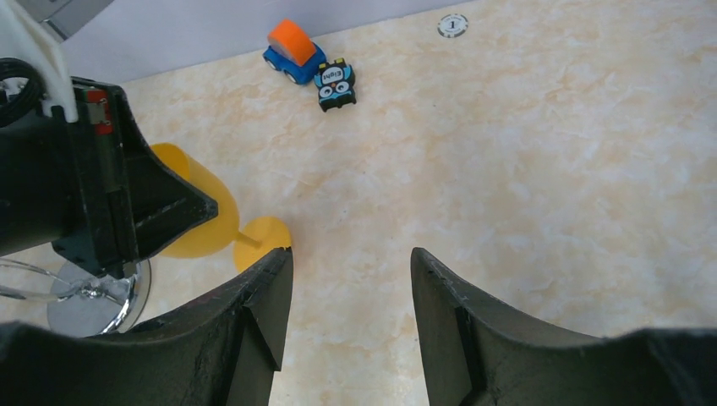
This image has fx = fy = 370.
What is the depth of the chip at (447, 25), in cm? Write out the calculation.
True size ≈ 4.1 cm
Edge pixels: (437, 25), (467, 25)
Size in the image = 467 - 437 = 30 px
Depth = focal length * true size / size in the image = 370 * 4.1 / 30 = 50.6 cm
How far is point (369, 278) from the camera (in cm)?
40.4
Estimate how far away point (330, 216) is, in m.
0.443
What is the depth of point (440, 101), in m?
0.461
